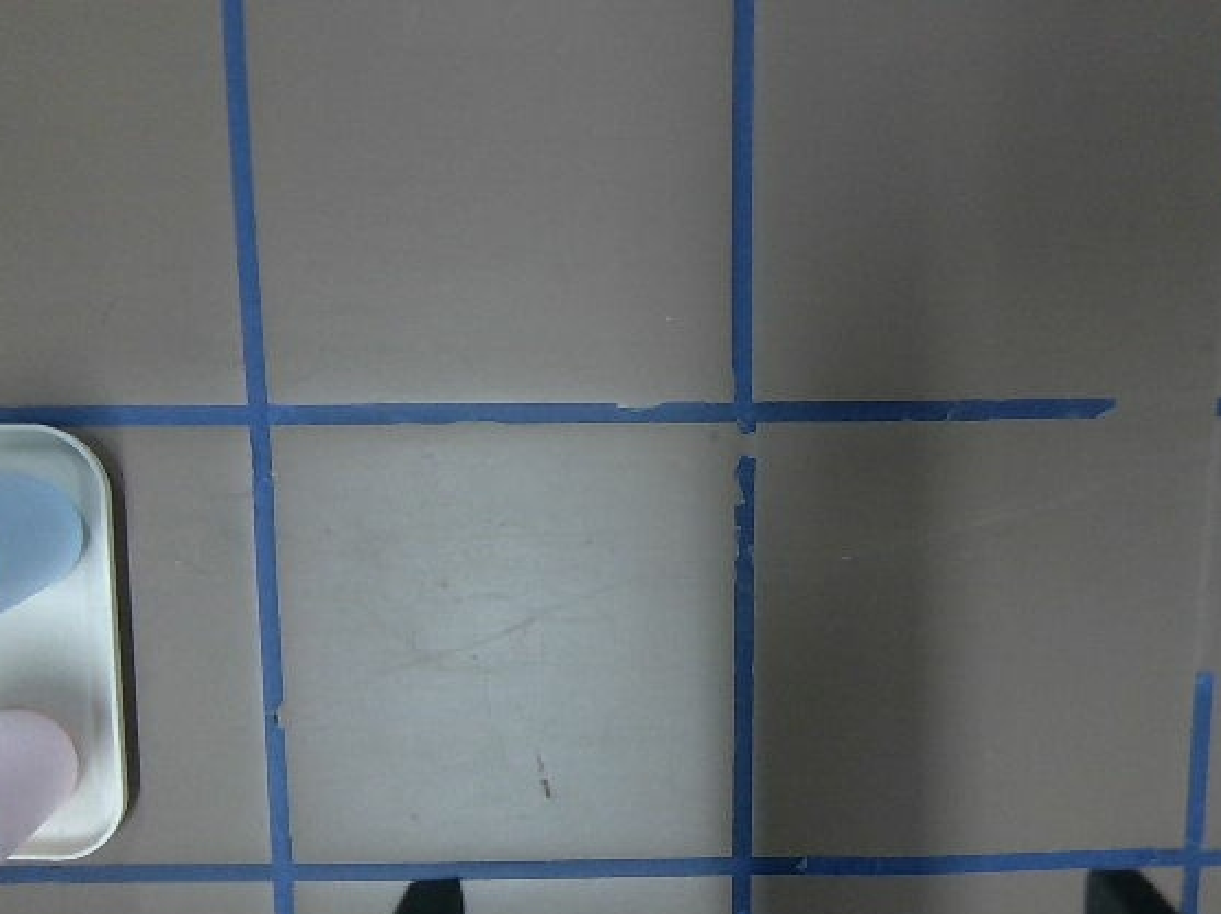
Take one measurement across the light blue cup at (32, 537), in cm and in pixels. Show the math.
True span: about 5.5 cm
Endpoints: (32, 478), (32, 595)
Apparent span = 595 - 478 = 117 px
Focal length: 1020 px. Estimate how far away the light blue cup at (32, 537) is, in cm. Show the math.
Distance = focal length * true span / apparent span = 1020 * 5.5 / 117 = 47.9 cm
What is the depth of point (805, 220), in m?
0.493
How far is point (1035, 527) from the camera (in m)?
0.518
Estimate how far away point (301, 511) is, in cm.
50.8
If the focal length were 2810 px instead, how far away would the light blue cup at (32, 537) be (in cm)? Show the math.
Distance = focal length * true span / apparent span = 2810 * 5.5 / 117 = 132.1 cm
